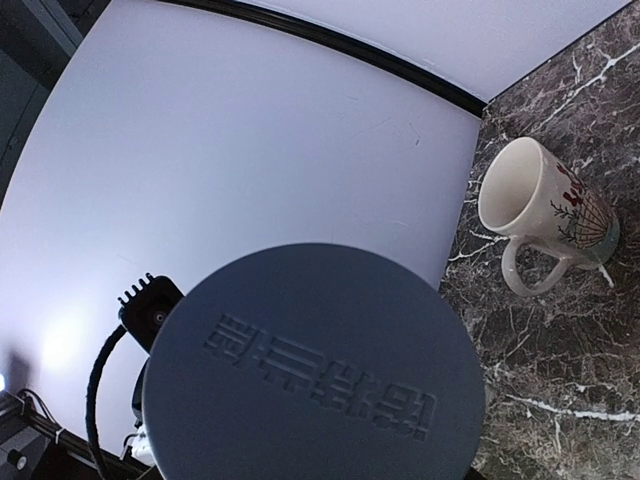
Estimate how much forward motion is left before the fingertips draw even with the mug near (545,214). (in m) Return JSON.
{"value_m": 0.16}

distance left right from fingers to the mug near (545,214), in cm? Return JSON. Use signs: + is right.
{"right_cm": 19}

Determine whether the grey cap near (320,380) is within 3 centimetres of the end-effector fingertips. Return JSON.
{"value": false}

